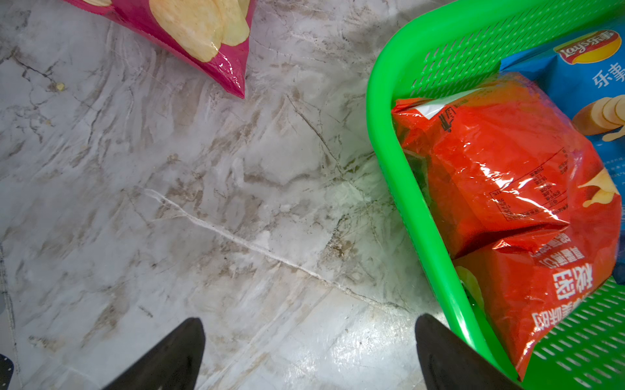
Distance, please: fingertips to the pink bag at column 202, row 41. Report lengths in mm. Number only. 218
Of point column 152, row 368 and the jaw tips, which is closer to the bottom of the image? point column 152, row 368
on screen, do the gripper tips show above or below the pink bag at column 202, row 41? below
